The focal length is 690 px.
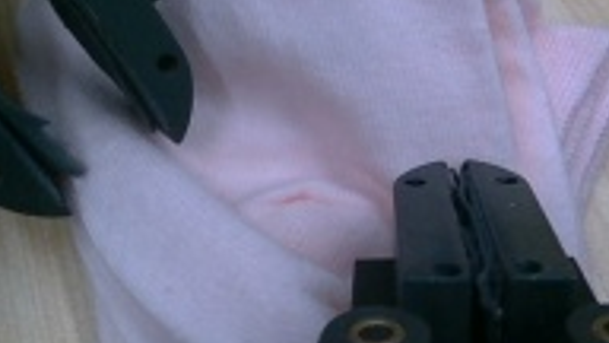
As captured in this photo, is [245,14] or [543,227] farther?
[245,14]

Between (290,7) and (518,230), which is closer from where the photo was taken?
(518,230)

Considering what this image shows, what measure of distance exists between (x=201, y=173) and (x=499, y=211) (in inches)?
1.93

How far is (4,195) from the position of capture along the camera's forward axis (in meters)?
0.10

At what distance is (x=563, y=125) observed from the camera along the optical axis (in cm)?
10.6

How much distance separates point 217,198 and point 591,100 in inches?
2.63

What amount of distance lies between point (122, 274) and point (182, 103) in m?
0.03

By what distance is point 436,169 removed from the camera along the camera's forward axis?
3.42 inches

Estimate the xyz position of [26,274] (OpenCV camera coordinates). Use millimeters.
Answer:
(-44, 17, 118)

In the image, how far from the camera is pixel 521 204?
3.00 inches

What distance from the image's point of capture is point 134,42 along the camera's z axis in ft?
0.33

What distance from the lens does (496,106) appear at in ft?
0.31

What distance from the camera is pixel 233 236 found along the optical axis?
0.09 metres

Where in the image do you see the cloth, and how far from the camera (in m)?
(360, 61), 0.095 m

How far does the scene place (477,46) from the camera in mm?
93

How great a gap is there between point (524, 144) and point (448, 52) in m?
0.02

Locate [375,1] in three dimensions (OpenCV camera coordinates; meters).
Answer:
(0.010, -0.024, 0.095)

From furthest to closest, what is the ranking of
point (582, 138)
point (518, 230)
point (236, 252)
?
point (582, 138), point (236, 252), point (518, 230)
